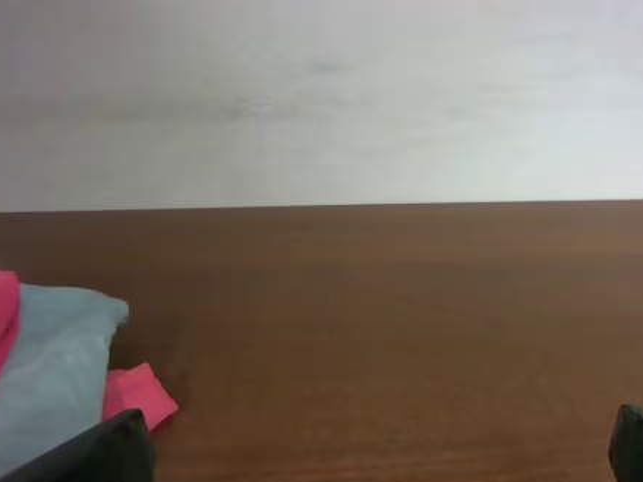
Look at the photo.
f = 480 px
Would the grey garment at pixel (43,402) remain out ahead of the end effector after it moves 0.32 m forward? No
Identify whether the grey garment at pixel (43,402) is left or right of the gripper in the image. Left
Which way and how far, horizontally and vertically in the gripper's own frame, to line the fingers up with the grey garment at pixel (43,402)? Left by 0.193 m, down by 0.115 m
